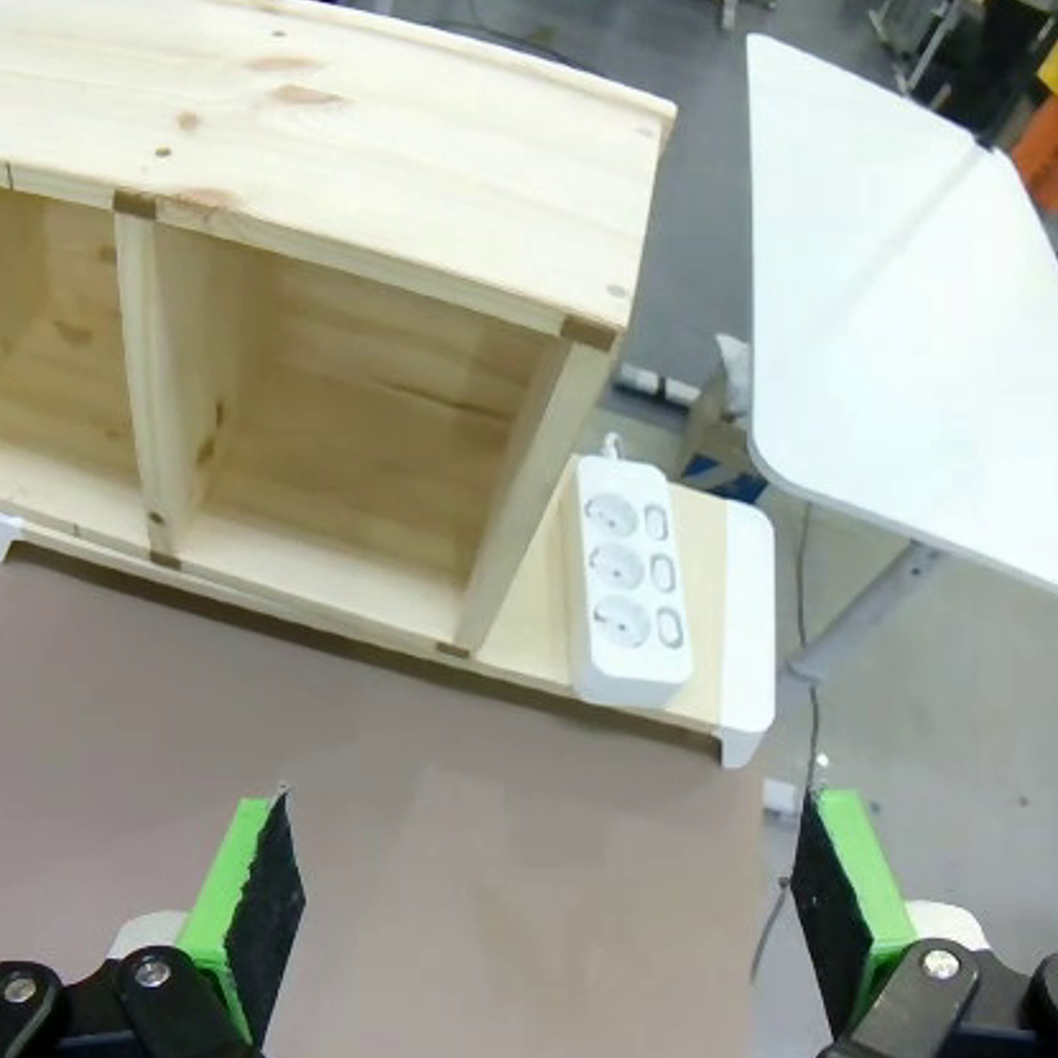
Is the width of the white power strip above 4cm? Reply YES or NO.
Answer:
YES
